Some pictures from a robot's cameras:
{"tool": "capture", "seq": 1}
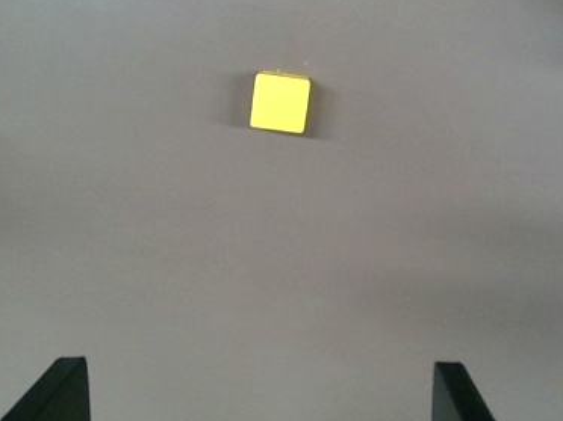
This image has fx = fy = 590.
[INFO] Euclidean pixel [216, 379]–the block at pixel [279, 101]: 0.324 m
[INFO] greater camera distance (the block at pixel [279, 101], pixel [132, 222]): Pixel [132, 222]
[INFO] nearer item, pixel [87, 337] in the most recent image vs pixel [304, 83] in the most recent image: Pixel [304, 83] in the most recent image
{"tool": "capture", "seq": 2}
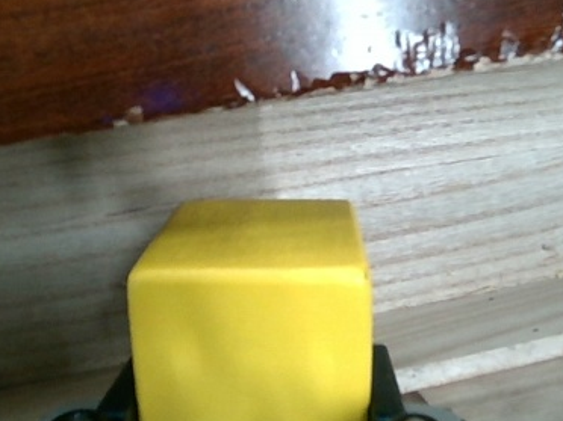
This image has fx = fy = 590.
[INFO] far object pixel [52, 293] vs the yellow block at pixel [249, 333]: Pixel [52, 293]
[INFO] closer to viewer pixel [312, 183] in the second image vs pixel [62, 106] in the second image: Pixel [62, 106] in the second image
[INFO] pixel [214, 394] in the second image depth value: 0.125 m
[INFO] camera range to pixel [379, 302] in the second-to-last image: 0.625 m
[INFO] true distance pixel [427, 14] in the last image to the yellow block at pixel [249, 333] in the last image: 0.073 m
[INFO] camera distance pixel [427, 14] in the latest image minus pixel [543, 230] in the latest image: -0.109 m
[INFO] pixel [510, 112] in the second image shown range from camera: 0.206 m
